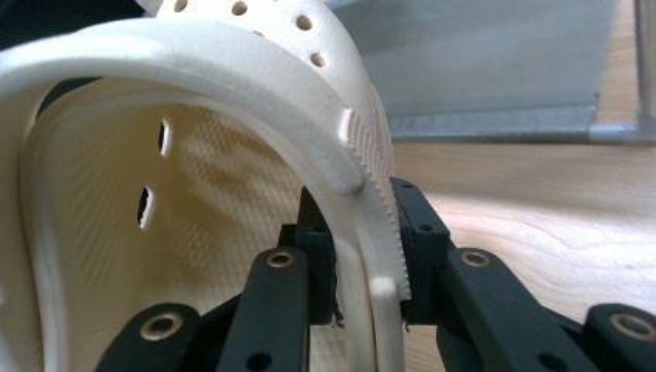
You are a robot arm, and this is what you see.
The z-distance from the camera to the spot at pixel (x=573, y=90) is 251 millimeters.
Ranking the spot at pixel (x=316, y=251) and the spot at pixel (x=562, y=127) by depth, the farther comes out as the spot at pixel (x=562, y=127).
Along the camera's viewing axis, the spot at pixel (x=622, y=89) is 231 millimeters out.
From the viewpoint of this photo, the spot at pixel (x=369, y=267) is 72 millimeters away.
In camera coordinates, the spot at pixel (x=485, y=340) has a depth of 54 millimeters.
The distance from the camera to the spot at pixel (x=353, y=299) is 75 millimeters.
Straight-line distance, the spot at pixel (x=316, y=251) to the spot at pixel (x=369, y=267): 13 millimeters.
